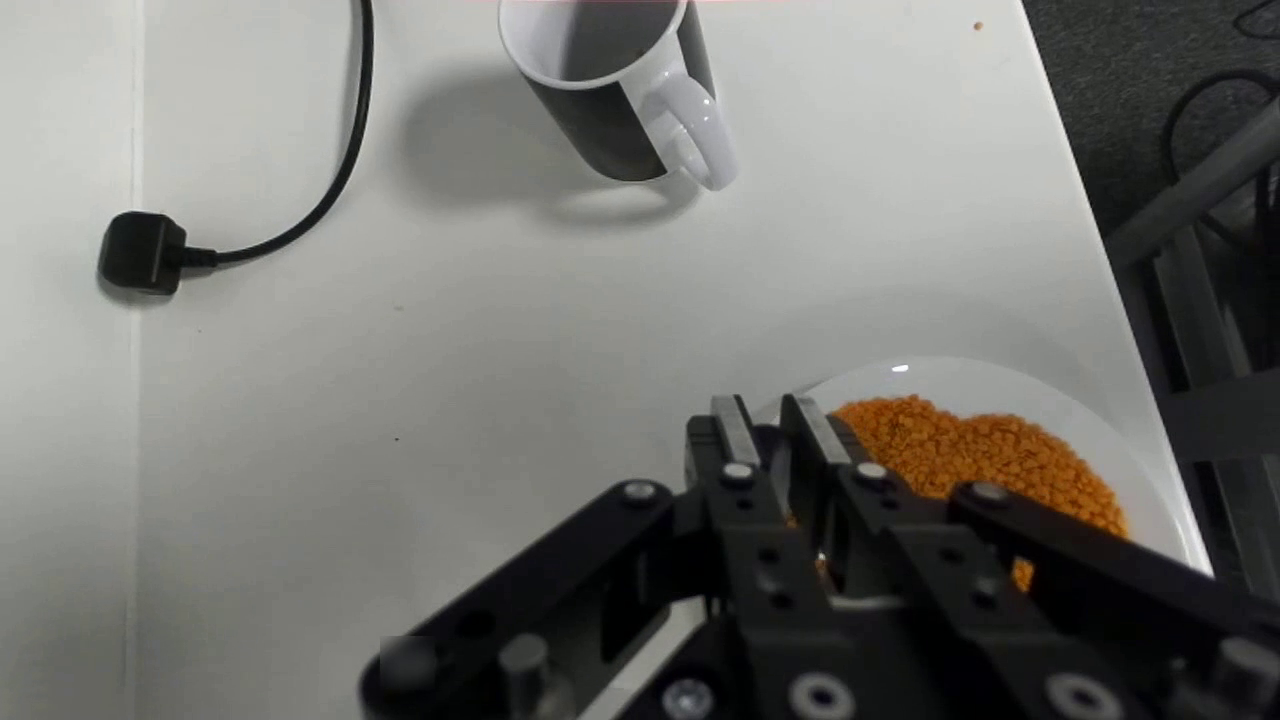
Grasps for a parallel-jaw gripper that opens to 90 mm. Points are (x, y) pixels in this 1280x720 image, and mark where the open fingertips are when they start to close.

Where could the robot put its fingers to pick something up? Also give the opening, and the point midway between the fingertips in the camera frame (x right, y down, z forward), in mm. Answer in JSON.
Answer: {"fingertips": [[170, 317], [213, 217]], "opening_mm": 70, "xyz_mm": [-289, -61, 466]}

